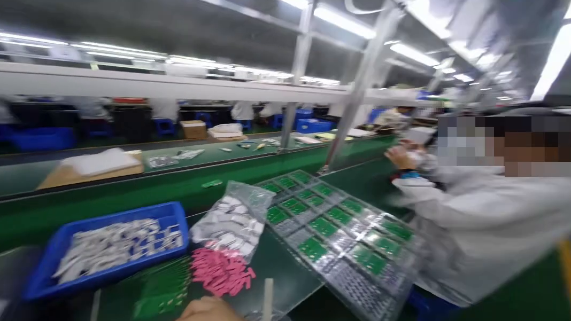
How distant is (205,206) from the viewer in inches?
22.93

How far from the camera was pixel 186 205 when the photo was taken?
55.7 centimetres

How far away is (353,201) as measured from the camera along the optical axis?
2.280 feet

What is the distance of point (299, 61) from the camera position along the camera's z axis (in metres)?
0.811

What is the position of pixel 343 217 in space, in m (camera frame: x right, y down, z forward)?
(0.190, 0.256, 0.613)

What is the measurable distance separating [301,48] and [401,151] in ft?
2.482

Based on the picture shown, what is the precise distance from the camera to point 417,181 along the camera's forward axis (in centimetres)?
74.0

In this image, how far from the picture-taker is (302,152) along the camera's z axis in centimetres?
126.1

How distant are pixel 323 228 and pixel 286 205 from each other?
144mm

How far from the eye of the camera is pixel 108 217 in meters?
0.351

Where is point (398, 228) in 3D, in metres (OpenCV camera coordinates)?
(0.350, 0.286, 0.601)

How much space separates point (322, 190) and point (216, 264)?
494 mm

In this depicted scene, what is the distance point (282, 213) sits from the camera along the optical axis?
1.845ft

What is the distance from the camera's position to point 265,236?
19.60 inches

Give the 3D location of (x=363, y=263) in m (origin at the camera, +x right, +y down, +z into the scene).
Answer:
(0.194, 0.347, 0.469)

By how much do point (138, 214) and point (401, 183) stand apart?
0.912 meters
